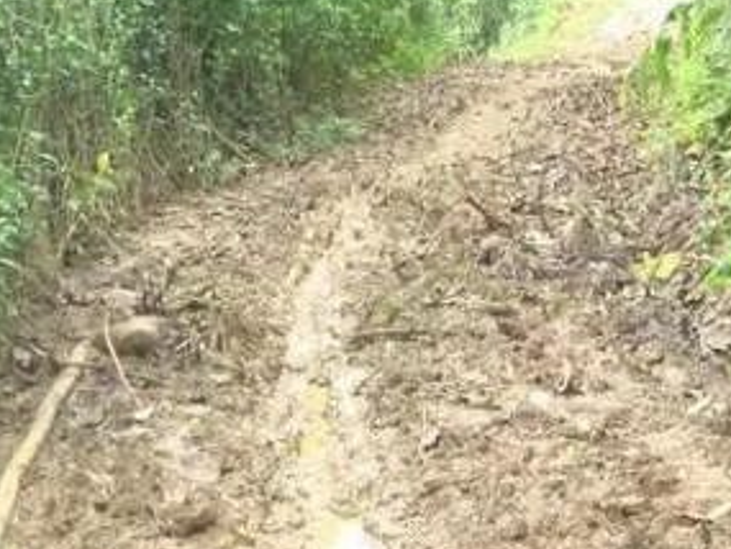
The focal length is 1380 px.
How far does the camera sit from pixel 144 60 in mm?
9343

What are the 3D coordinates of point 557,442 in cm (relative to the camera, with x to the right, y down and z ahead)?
(75, 65, 532)

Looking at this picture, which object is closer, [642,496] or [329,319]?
[642,496]

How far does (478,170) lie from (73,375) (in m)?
3.95

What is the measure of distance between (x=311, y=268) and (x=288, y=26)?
3.66m

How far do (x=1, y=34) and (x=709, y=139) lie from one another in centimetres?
395

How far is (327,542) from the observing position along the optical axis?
4.97 meters

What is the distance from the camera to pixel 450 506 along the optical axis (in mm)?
5024

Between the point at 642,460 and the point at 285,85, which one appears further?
the point at 285,85

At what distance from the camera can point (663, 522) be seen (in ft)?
15.2

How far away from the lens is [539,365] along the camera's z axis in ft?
20.2

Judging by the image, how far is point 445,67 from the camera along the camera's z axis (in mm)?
13933

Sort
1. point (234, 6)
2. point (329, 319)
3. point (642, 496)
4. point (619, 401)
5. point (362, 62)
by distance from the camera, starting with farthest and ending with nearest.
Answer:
point (362, 62) > point (234, 6) > point (329, 319) > point (619, 401) > point (642, 496)

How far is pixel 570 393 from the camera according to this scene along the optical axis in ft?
19.2

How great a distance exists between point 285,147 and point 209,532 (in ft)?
19.5

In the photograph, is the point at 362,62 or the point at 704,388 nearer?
the point at 704,388

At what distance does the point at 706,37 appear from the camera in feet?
26.3

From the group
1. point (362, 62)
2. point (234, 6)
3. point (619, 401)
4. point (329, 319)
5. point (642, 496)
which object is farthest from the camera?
point (362, 62)

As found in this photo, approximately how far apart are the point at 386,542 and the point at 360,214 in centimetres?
415

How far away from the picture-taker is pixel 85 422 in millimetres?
5964

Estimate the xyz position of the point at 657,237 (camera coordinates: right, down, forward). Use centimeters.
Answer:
(163, -21, 762)

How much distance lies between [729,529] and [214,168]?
5.89 metres

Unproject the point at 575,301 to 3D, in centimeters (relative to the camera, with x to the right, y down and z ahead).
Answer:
(107, 14, 695)
